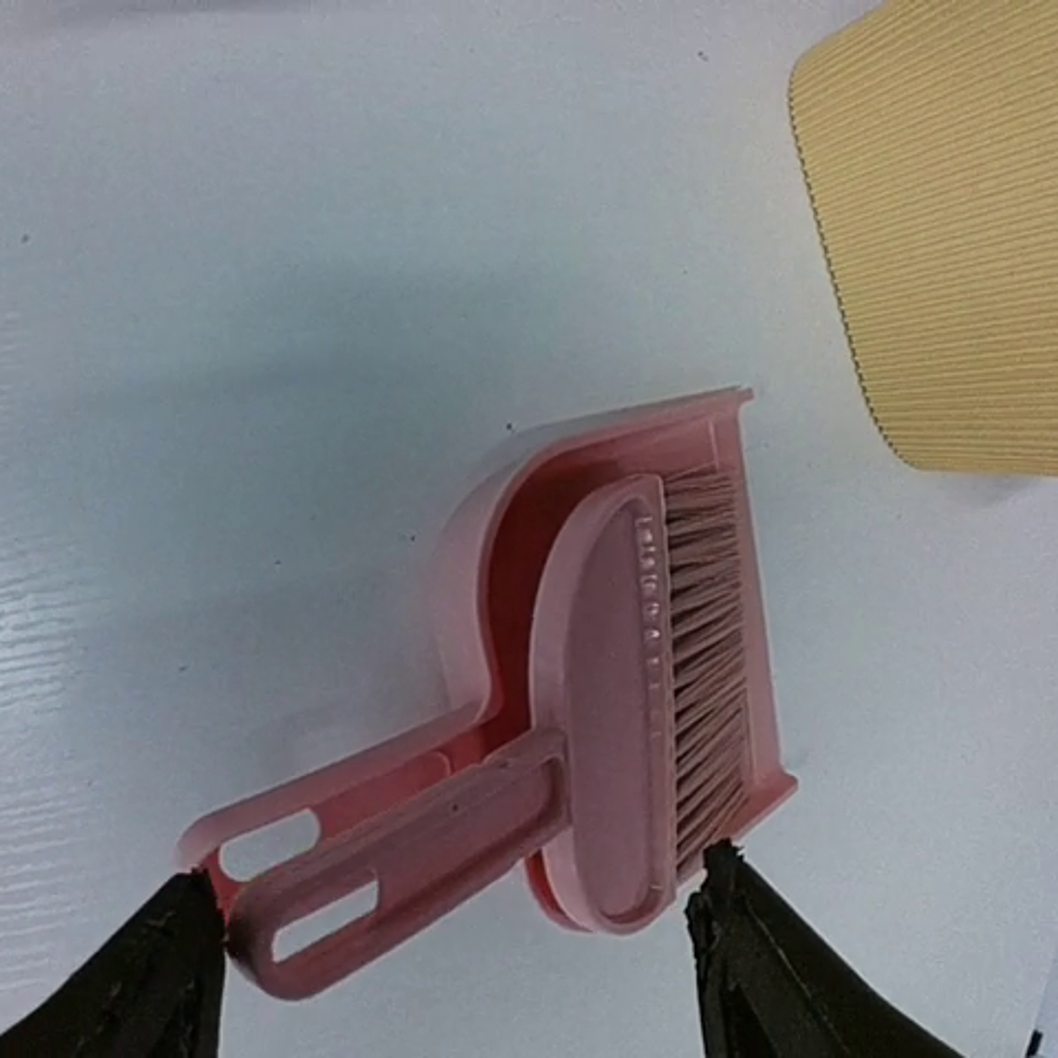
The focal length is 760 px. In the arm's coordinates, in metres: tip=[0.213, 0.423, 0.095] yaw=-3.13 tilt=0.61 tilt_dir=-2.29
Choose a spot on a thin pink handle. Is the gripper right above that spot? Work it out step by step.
Thin pink handle: at (435, 849)
Going straight down, the gripper lands at: (384, 841)
Offset right in the image ≈ 0.012 m
Offset up in the image ≈ -0.006 m
Image right, in the arm's axes = (cos(yaw), sin(yaw)) = (cos(-3.13), sin(-3.13)) = (-1.000, -0.012)
Image up, in the arm's axes = (-sin(yaw), cos(yaw)) = (0.012, -1.000)
Move = offset right × image right + offset up × image up = 0.012 × (-1.000, -0.012) + (-0.006) × (0.012, -1.000) = (-0.012, 0.006) m
Goal = tip + move = (0.213, 0.423) + (-0.012, 0.006) = (0.201, 0.429) m
Distance to move = √((-0.012)² + 0.006²) = 0.013 m
Lined up (within 0.02 m)? 0.013 < 0.02, so yes
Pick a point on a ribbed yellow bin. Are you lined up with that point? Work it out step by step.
Ribbed yellow bin: at (992, 142)
Going straight down, the gripper lands at: (384, 841)
Offset right in the image ≈ 0.194 m
Offset up in the image ≈ 0.170 m
Image right, in the arm's axes = (cos(yaw), sin(yaw)) = (cos(-3.13), sin(-3.13)) = (-1.000, -0.012)
Image up, in the arm's axes = (-sin(yaw), cos(yaw)) = (0.012, -1.000)
Move = offset right × image right + offset up × image up = 0.194 × (-1.000, -0.012) + 0.170 × (0.012, -1.000) = (-0.192, -0.172) m
Goal = tip + move = (0.213, 0.423) + (-0.192, -0.172) = (0.021, 0.251) m
Distance to move = √((-0.192)² + (-0.172)²) = 0.258 m
Lined up (within 0.02 m)? 0.258 ≥ 0.02, so no
